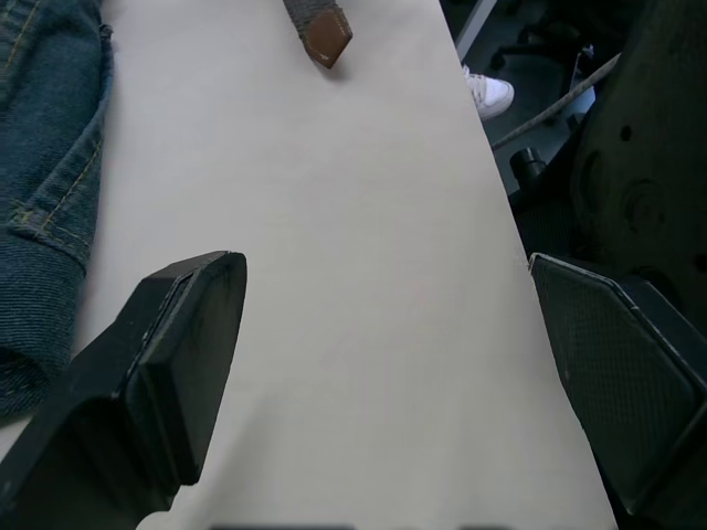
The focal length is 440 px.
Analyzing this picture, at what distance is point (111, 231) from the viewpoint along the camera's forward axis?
0.182 meters

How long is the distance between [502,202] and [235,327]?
0.648 feet

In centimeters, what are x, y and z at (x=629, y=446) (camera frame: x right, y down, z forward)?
(4.4, 2.9, 6.8)

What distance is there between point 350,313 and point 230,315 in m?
0.098

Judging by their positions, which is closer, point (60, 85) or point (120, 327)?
point (120, 327)

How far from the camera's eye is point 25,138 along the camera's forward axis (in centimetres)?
17.5

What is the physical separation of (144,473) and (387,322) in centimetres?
13.1

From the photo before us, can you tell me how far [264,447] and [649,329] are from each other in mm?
119

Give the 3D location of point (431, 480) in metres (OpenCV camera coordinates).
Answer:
(0.028, 0.076, 0.152)

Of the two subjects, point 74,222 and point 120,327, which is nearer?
point 120,327

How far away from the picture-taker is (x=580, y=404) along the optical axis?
0.267 feet

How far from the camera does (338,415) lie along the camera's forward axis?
0.156m

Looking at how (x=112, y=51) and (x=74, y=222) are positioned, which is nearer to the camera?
(x=74, y=222)

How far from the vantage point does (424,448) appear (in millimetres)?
158

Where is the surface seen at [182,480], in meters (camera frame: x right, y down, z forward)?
(-0.027, 0.034, 0.068)

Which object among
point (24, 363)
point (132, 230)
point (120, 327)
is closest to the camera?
point (120, 327)

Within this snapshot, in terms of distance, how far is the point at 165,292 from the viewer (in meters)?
0.069

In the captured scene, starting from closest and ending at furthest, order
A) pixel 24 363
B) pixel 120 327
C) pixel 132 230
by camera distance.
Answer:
pixel 120 327, pixel 24 363, pixel 132 230

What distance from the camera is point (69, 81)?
0.204 meters

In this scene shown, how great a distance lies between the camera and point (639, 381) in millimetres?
66

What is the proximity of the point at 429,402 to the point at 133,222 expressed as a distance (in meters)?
0.144

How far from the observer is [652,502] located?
0.065 metres
